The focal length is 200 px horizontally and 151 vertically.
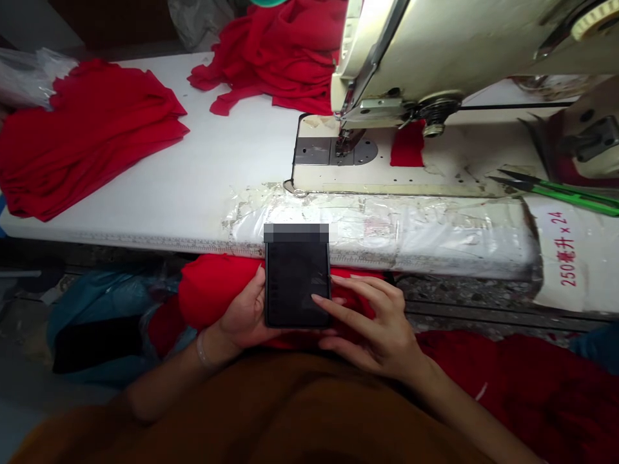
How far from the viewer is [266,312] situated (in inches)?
9.28

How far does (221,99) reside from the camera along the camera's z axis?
0.324 meters

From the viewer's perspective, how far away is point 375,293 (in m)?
0.221

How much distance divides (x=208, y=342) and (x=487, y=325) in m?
1.227

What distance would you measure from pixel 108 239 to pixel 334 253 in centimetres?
35.1

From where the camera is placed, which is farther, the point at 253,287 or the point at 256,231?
the point at 256,231

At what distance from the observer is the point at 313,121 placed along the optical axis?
0.328 m

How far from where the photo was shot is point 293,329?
255 millimetres

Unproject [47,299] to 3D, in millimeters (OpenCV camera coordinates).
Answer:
(-1452, 507, 785)

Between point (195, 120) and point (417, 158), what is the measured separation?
35.8 centimetres

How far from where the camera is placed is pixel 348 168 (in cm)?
31.0

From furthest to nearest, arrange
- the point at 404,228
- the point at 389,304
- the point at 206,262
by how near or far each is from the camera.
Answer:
the point at 404,228, the point at 206,262, the point at 389,304

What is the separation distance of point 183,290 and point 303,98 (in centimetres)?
42.5

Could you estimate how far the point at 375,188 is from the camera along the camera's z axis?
304mm

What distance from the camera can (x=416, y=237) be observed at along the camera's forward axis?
0.287 metres

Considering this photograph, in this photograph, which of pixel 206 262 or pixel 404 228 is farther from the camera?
pixel 404 228

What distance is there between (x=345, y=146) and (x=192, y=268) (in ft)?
1.034

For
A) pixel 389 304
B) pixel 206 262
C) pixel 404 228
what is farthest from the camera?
pixel 404 228

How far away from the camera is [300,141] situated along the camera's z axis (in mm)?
317

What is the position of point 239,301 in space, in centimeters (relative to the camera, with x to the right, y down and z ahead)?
(-8.1, 10.9, 22.0)

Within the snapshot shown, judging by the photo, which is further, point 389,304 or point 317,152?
point 317,152

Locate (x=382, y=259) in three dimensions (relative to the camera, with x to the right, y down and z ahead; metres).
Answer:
(0.087, 0.046, 0.287)

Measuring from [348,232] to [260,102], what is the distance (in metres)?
0.319
